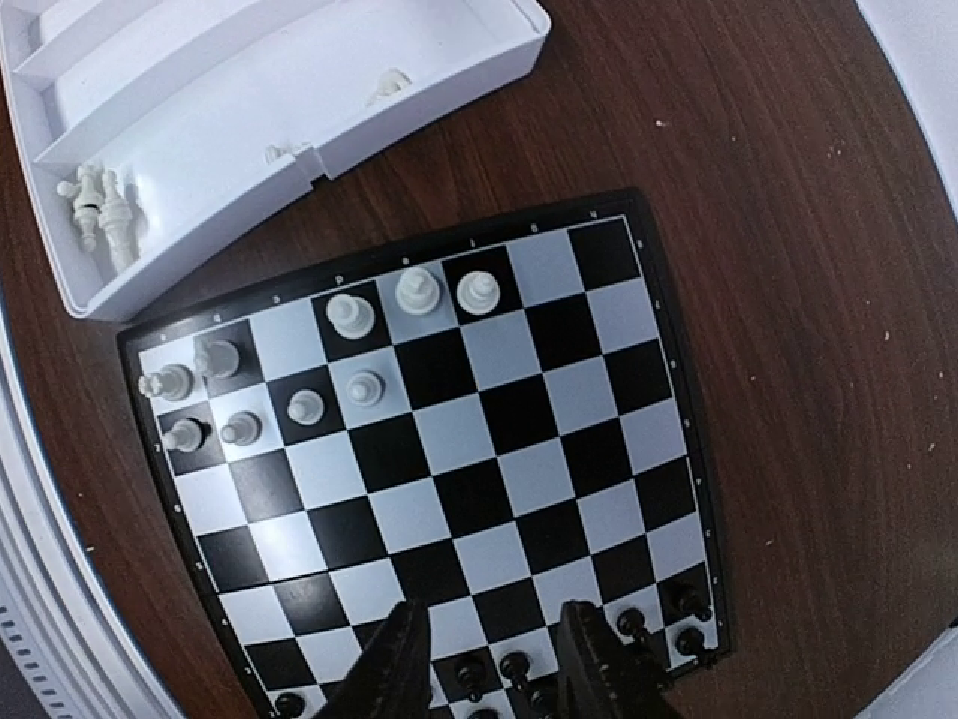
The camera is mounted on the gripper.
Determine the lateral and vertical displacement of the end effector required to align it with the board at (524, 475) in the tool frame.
Aligning the claw with the board at (524, 475) in the gripper frame takes 0.016 m to the right and 0.059 m down.
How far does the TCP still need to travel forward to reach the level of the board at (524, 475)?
The fingertips would draw level with the board after a forward move of 0.131 m.
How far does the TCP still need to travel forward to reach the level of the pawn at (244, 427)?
The fingertips would draw level with the pawn at (244, 427) after a forward move of 0.118 m.
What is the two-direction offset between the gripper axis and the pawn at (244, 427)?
The alignment correction needed for the pawn at (244, 427) in the gripper's own frame is 0.112 m to the left and 0.028 m down.
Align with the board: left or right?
From the hand's current position, the board is to the right.
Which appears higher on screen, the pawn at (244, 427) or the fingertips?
In the image, the pawn at (244, 427) appears higher than the fingertips.
